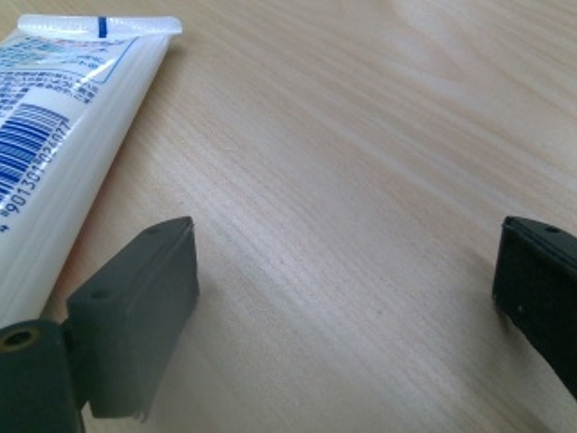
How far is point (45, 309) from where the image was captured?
0.337 ft

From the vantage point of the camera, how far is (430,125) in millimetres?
129

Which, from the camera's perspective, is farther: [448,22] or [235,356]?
[448,22]

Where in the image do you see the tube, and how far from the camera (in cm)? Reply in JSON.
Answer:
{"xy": [27, 152], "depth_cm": 9.5}

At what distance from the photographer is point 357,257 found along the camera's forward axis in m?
0.109

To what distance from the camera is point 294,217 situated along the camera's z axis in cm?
11.5

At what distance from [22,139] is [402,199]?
0.100 meters

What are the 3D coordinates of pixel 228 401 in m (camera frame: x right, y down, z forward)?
(-0.014, 0.044, 0.094)

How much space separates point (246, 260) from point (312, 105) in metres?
0.060

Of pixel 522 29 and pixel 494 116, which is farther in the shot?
pixel 522 29

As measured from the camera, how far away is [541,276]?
2.86 inches

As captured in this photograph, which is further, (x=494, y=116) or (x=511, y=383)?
(x=494, y=116)

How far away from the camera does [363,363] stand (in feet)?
0.314

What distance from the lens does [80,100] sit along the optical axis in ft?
0.357

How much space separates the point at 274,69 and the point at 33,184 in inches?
3.48

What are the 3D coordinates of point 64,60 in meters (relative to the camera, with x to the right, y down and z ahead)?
(-0.067, -0.047, 0.120)

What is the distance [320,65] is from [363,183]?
2.11 inches

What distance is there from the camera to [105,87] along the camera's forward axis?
115 millimetres
